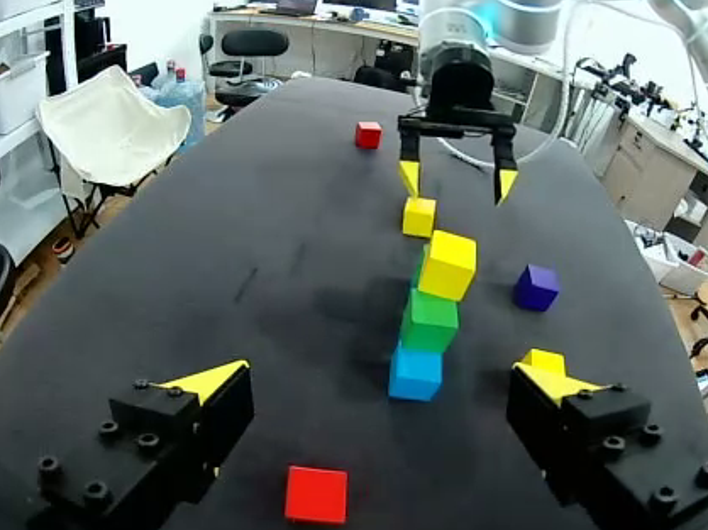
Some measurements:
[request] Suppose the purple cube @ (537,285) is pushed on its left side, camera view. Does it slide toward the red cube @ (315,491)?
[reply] No
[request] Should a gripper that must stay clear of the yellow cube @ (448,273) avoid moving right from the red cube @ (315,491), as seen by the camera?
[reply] Yes
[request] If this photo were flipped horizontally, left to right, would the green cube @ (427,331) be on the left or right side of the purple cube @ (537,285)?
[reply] Right
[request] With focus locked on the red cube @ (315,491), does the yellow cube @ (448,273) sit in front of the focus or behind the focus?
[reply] Behind the focus
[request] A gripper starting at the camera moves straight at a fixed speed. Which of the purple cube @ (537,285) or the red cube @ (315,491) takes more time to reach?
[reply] The purple cube
